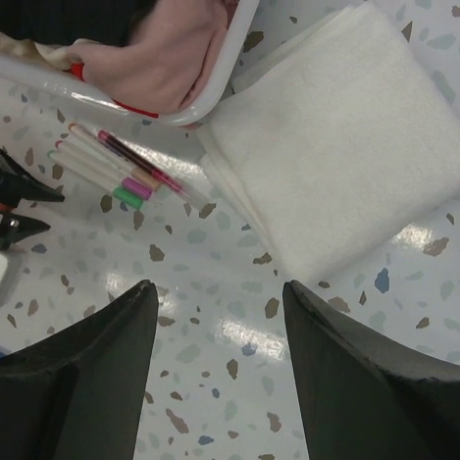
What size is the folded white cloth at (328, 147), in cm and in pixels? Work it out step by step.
Actual span ~ 19.1 cm
Endpoints: (238, 211), (428, 77)
Span in the image = sqrt((428 - 238)**2 + (211 - 77)**2) = 232 px
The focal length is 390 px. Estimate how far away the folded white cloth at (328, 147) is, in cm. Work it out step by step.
Depth = focal length * actual span / span in the image = 390 * 19.1 / 232 = 32.1 cm
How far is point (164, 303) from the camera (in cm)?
39.4
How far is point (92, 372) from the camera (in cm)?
7.9
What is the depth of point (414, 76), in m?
0.305
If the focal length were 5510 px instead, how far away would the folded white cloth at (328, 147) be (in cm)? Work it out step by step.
Depth = focal length * actual span / span in the image = 5510 * 19.1 / 232 = 453.6 cm
